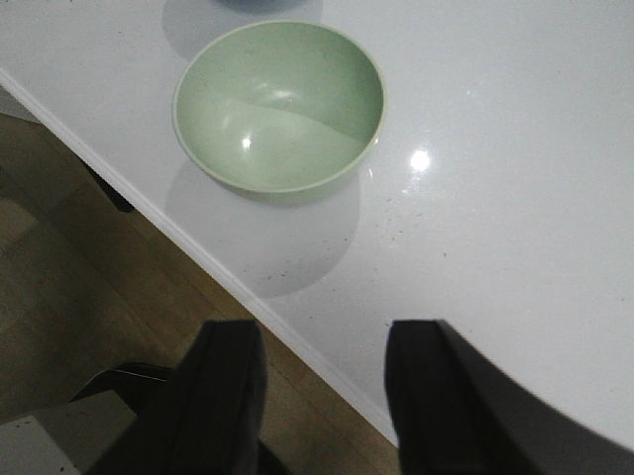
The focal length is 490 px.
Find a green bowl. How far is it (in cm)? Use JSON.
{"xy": [278, 103], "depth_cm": 35.5}
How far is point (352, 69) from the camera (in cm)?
32.8
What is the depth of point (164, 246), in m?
1.228
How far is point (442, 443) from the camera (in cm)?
7.4
